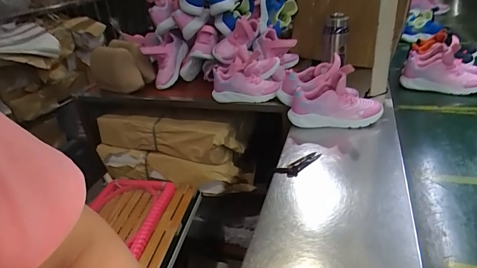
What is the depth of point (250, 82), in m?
0.981
